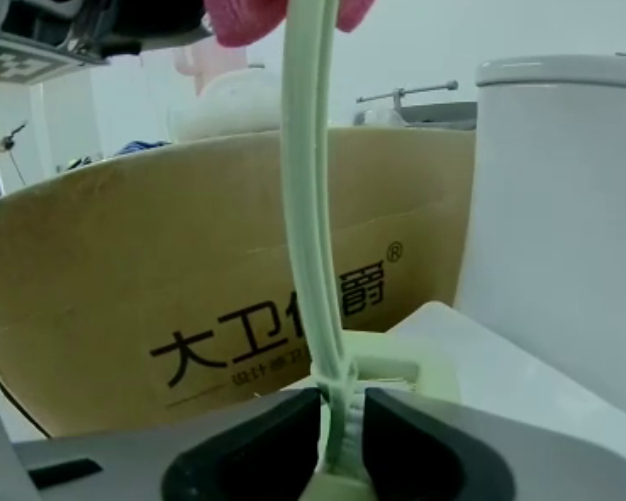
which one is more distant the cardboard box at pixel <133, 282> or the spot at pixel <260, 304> spot at pixel <260, 304>
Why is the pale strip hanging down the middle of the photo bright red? The strip isn't red; it's a pale green.
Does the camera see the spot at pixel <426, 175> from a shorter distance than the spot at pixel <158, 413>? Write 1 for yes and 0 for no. 0
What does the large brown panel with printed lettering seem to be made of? Cardboard
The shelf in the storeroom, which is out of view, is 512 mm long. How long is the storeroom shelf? The storeroom shelf is 512 mm long.
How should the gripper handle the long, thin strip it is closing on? Grip it gently but firmly near its lower end and move it slowly, so that it doesn't slip or bend sharply.
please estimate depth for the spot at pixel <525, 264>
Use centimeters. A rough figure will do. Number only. 23
